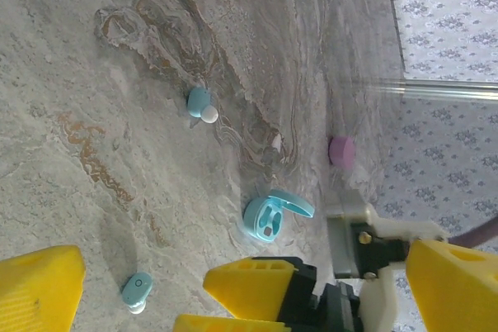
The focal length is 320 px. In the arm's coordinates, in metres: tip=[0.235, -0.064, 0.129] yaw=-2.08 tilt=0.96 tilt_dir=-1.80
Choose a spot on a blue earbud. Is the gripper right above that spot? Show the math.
Blue earbud: pixel (201, 103)
Spot straight below the gripper: (51, 176)
Gap right in the image ≈ 0.099 m
Gap up in the image ≈ 0.029 m
Image right, in the arm's axes = (cos(yaw), sin(yaw)) = (cos(-2.08), sin(-2.08)) = (-0.487, -0.873)
Image up, in the arm's axes = (-sin(yaw), cos(yaw)) = (0.873, -0.487)
Move = gap right × image right + gap up × image up = 0.099 × (-0.487, -0.873) + 0.029 × (0.873, -0.487) = (-0.023, -0.101) m
New position = tip + move = (0.235, -0.064) + (-0.023, -0.101) = (0.212, -0.165) m
Length of the move = √((-0.023)² + (-0.101)²) = 0.104 m
Lined up (within 0.02 m)? 0.104 ≥ 0.02, so no
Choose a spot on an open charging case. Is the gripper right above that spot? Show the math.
Open charging case: pixel (271, 215)
Spot straight below the gripper: (51, 176)
Gap right in the image ≈ 0.195 m
Gap up in the image ≈ -0.094 m
Image right, in the arm's axes = (cos(yaw), sin(yaw)) = (cos(-2.08), sin(-2.08)) = (-0.487, -0.873)
Image up, in the arm's axes = (-sin(yaw), cos(yaw)) = (0.873, -0.487)
Move = gap right × image right + gap up × image up = 0.195 × (-0.487, -0.873) + (-0.094) × (0.873, -0.487) = (-0.177, -0.124) m
New position = tip + move = (0.235, -0.064) + (-0.177, -0.124) = (0.058, -0.188) m
Length of the move = √((-0.177)² + (-0.124)²) = 0.216 m
Lined up (within 0.02 m)? 0.216 ≥ 0.02, so no
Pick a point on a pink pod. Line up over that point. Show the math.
Pink pod: pixel (341, 149)
Spot straight below the gripper: (51, 176)
Gap right in the image ≈ 0.381 m
Gap up in the image ≈ -0.063 m, after correcting for the viewing angle (in raw pixels, the point is above the landing spot)
Image right, in the arm's axes = (cos(yaw), sin(yaw)) = (cos(-2.08), sin(-2.08)) = (-0.487, -0.873)
Image up, in the arm's axes = (-sin(yaw), cos(yaw)) = (0.873, -0.487)
Move = gap right × image right + gap up × image up = 0.381 × (-0.487, -0.873) + (-0.063) × (0.873, -0.487) = (-0.241, -0.302) m
New position = tip + move = (0.235, -0.064) + (-0.241, -0.302) = (-0.006, -0.366) m
Length of the move = √((-0.241)² + (-0.302)²) = 0.386 m
Lined up before moving (within 0.02 m)? 0.386 ≥ 0.02, so no
